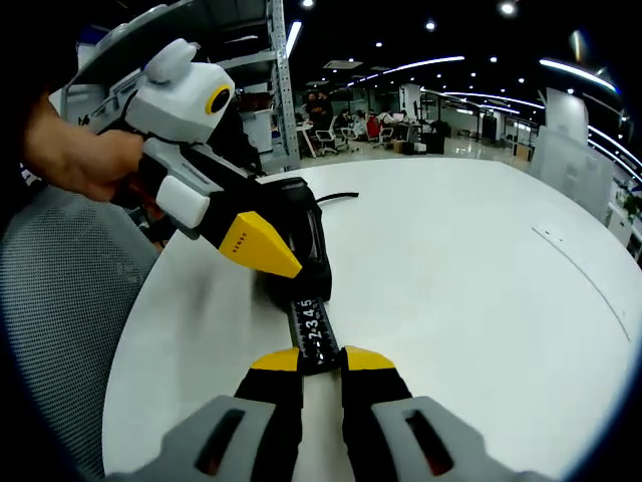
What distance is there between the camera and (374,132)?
14.462ft

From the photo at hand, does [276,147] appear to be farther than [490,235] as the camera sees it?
Yes

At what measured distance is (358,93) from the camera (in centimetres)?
472.3

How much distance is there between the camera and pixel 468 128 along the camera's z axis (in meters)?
4.15

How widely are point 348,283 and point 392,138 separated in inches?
201.93

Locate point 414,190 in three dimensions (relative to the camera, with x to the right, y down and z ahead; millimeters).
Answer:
(161, -105, 350)

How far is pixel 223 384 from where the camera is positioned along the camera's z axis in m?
0.11

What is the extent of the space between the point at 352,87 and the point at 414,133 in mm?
2314

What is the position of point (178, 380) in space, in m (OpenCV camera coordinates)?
(-0.109, 0.097, 0.105)

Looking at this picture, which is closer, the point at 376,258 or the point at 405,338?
the point at 405,338

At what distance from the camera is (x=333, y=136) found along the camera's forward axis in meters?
3.83

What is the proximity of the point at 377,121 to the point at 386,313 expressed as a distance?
5268 mm

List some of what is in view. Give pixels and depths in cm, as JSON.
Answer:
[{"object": "short exposed blade", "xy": [313, 325], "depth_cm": 12.7}]

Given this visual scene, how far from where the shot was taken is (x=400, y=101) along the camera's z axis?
4.58 metres

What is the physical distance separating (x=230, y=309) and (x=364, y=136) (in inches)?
211.40

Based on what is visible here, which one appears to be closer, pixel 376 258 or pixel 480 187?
pixel 376 258

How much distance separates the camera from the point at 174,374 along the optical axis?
0.355 ft

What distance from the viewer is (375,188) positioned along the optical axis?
36.5 cm
